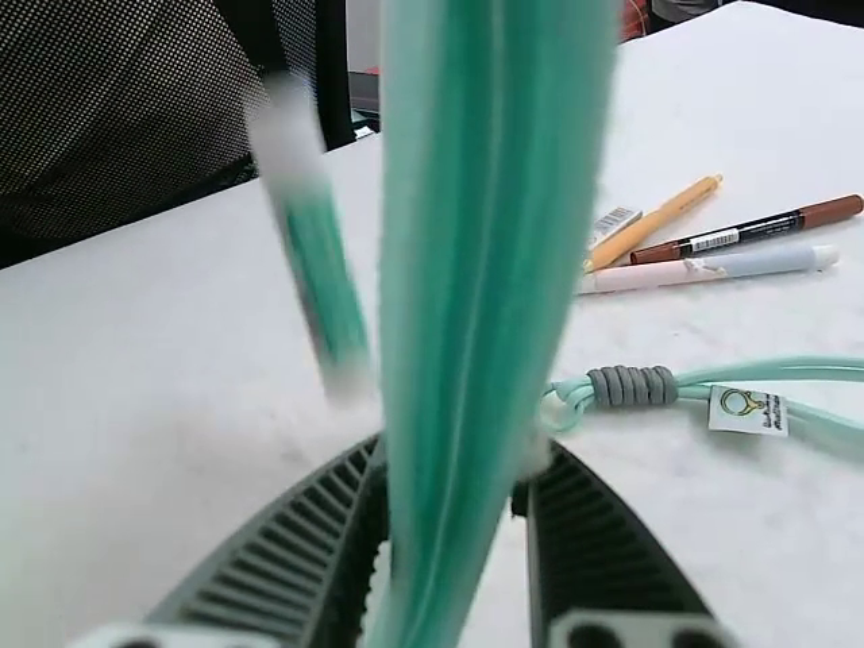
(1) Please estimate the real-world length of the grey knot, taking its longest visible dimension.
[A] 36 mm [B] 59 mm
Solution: A
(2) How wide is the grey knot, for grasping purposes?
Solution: 18 mm
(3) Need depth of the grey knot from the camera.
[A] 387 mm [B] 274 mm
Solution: B
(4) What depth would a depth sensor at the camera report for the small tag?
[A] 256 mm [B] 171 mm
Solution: A
